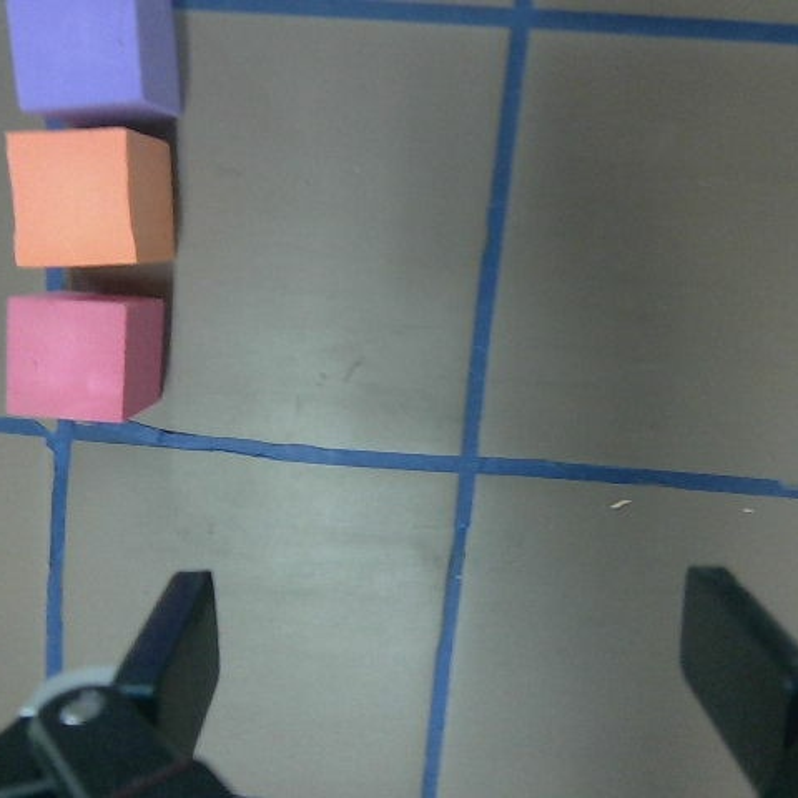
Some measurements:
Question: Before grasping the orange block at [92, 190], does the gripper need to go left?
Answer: yes

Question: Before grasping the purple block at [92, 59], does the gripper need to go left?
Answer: yes

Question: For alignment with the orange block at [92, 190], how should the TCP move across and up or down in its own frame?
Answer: 15.6 cm to the left, then 9.0 cm up

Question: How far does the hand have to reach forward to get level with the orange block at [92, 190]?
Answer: 22.2 cm

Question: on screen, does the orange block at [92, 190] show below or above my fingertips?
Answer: above

